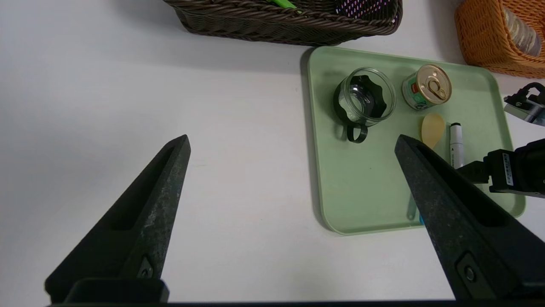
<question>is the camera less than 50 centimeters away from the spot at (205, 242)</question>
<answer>yes</answer>
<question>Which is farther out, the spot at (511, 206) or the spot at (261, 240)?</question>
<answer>The spot at (511, 206) sits farther back.</answer>
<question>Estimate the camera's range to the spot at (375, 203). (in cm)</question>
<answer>About 38.1 centimeters.</answer>
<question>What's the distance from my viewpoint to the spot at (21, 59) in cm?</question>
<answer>That's 29.8 centimeters.</answer>
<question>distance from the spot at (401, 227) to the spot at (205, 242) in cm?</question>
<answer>~25.8 centimeters</answer>
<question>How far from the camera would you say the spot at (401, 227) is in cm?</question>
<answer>About 37.0 centimeters.</answer>
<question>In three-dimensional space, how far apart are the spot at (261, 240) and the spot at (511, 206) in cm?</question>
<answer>approx 42.9 centimeters</answer>
